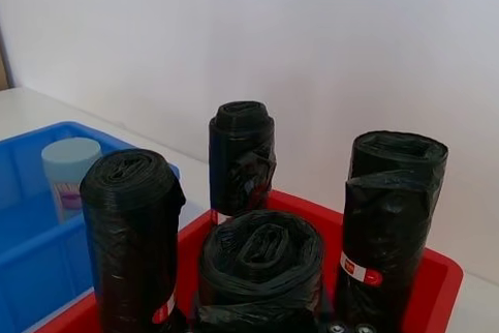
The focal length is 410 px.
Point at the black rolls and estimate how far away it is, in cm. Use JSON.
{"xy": [392, 207], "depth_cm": 19.8}
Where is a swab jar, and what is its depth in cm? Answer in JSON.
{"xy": [68, 176], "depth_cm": 34.8}
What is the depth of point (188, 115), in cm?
51.4
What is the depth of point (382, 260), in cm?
21.7
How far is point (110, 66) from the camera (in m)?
0.57
